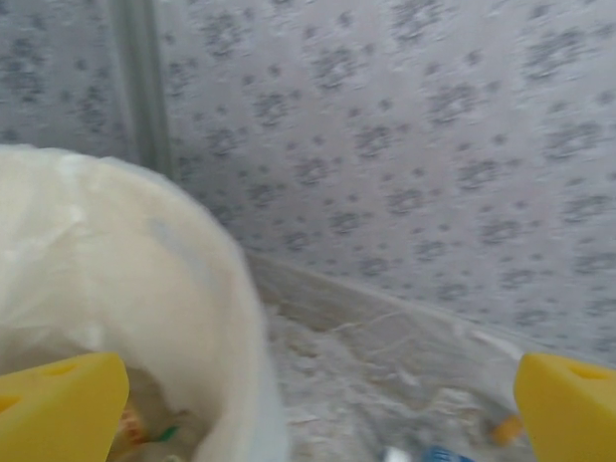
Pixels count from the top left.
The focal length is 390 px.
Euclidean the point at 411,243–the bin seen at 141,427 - 36.1 centimetres.
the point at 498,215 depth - 43.6 centimetres.
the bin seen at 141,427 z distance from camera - 35.9 centimetres.
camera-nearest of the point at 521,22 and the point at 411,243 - The point at 521,22.
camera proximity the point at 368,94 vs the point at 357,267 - The point at 368,94.
